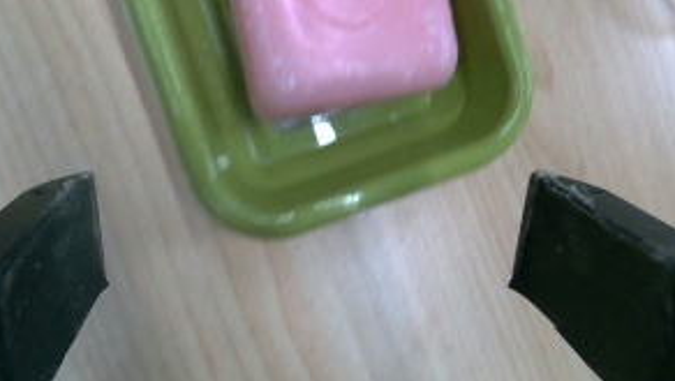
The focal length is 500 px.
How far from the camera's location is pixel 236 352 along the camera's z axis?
156 mm

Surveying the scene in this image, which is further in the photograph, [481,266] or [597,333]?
[481,266]

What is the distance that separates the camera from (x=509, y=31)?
123 mm

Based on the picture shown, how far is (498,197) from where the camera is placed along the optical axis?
175 mm

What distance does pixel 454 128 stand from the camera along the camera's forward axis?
130 millimetres

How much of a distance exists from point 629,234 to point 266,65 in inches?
2.98

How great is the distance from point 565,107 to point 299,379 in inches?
5.00

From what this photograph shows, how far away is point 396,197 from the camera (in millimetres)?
117

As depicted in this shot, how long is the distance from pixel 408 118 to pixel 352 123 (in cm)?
1.5

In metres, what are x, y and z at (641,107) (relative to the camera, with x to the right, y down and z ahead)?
(0.104, -0.029, 0.186)

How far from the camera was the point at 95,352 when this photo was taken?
14.7 cm

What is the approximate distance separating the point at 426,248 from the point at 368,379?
4.7cm

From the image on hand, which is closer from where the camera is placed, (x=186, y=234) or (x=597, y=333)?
(x=597, y=333)

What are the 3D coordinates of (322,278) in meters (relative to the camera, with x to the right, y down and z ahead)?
(-0.005, 0.028, 0.161)

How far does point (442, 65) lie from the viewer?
121 mm

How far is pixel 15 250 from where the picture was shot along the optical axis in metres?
0.063

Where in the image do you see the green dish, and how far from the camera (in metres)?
[301,183], 0.125 metres

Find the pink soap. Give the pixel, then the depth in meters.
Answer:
(331, 3), 0.112 meters

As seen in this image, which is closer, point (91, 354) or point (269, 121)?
point (269, 121)
